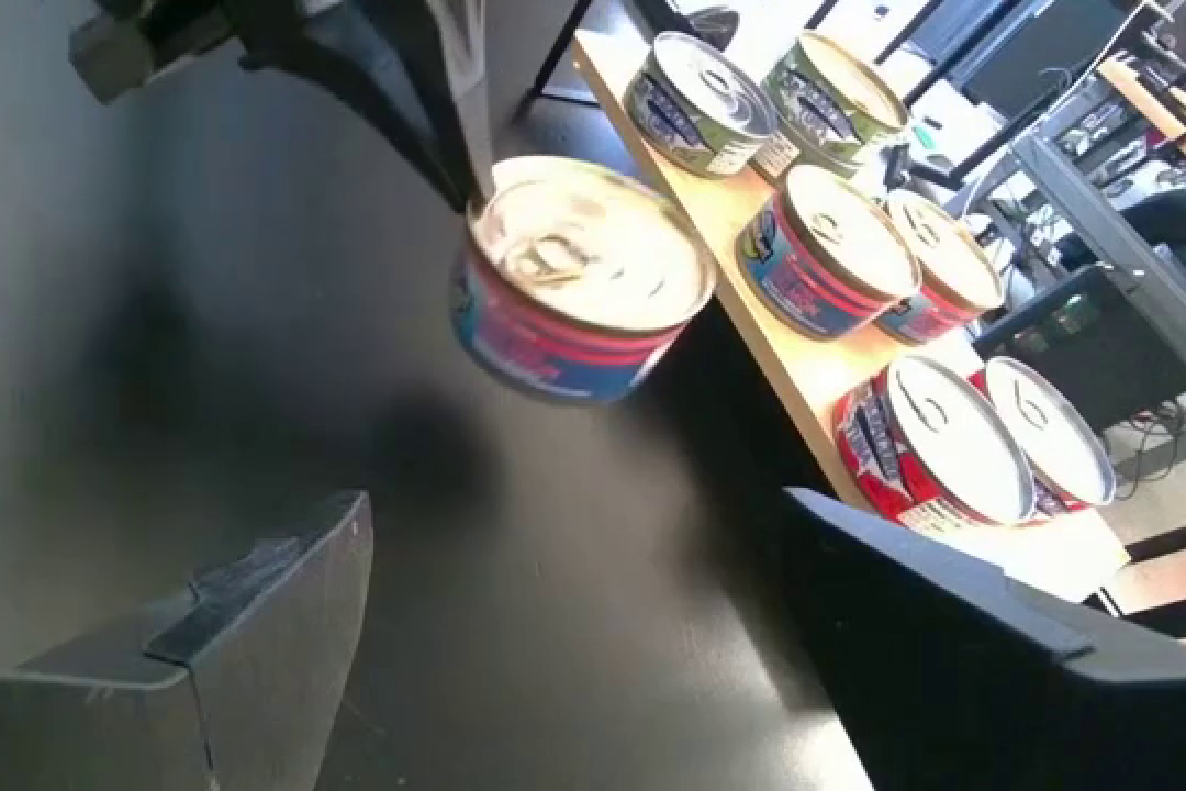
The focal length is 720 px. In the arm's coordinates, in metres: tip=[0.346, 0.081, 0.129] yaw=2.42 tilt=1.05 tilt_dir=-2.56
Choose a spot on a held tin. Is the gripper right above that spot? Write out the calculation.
Held tin: at (580, 277)
Going straight down, the gripper lands at: (353, 711)
Error right in the picture ≈ 0.035 m
Error up in the picture ≈ 0.113 m
Picture right, in the arm's axes = (cos(yaw), sin(yaw)) = (cos(2.42), sin(2.42)) = (-0.751, 0.661)
Picture up, in the arm's axes = (-sin(yaw), cos(yaw)) = (-0.661, -0.751)
Move = error right · picture right + error up · picture up = 0.035 · (-0.751, 0.661) + 0.113 · (-0.661, -0.751) = (-0.101, -0.062) m
New position = tip + move = (0.346, 0.081) + (-0.101, -0.062) = (0.245, 0.019) m
Distance to move = √((-0.101)² + (-0.062)²) = 0.119 m
Lined up (within 0.02 m)? 0.119 ≥ 0.02, so no
